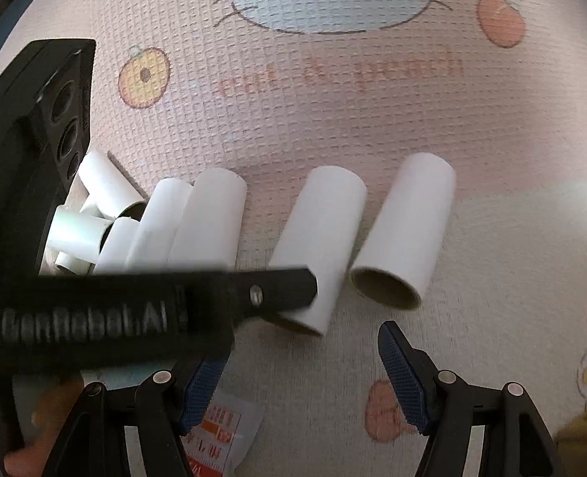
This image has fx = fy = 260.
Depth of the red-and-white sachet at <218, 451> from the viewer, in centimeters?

It's roughly 10 centimeters from the lens.

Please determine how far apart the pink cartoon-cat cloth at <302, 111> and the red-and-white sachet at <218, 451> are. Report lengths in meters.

That's roughly 0.23 meters.

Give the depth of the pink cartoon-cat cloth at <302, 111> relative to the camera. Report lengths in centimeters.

Its depth is about 18 centimeters.

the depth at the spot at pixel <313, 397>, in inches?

The depth is 5 inches.

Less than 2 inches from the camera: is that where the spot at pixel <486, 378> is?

no

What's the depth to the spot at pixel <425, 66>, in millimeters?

Somewhere near 160 millimeters.

